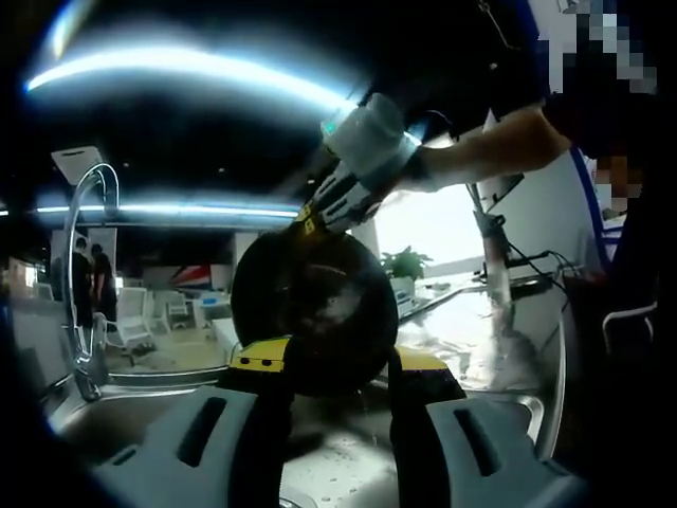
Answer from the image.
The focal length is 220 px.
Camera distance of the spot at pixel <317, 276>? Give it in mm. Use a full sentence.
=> The spot at pixel <317, 276> is at a depth of 249 millimeters.
